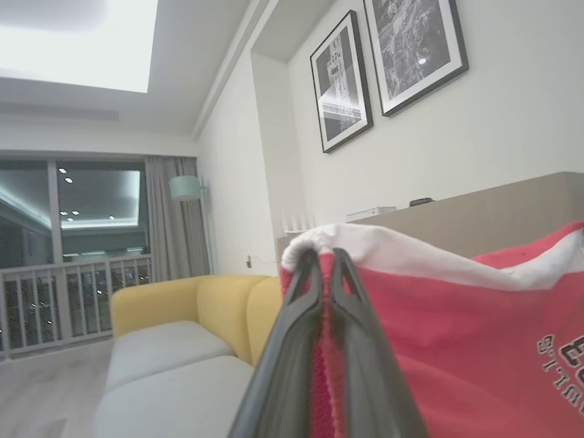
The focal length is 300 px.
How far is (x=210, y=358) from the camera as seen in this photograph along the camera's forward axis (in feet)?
4.63

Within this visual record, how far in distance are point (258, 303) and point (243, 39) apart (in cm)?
182.2

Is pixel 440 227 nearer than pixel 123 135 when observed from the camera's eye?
Yes

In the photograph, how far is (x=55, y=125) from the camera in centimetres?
292.6

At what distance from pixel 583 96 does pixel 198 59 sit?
2511 millimetres

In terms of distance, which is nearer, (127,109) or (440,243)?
(440,243)

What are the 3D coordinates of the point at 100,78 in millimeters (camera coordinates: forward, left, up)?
(2538, 1587, 1162)

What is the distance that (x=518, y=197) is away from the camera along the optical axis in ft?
2.15

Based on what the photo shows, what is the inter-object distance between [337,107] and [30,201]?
3263 mm

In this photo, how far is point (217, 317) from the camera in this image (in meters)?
1.94

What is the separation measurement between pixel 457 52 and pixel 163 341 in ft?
6.68

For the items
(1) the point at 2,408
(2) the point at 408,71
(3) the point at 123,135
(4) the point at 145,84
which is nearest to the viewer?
(2) the point at 408,71

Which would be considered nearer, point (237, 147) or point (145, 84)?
point (237, 147)

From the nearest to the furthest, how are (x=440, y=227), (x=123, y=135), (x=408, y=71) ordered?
(x=440, y=227)
(x=408, y=71)
(x=123, y=135)

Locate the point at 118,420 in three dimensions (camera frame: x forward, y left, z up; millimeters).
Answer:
(928, 516, -602)

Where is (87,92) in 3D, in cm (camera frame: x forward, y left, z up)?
(267.5, 177.6, 109.8)

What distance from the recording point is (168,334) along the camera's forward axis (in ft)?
6.55

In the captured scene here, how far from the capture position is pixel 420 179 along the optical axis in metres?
1.16

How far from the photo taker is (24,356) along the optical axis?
113.27 inches

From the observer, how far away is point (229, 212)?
2582mm

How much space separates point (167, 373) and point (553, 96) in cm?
162.4

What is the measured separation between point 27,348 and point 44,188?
153.9cm

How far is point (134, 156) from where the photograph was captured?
324.9 centimetres
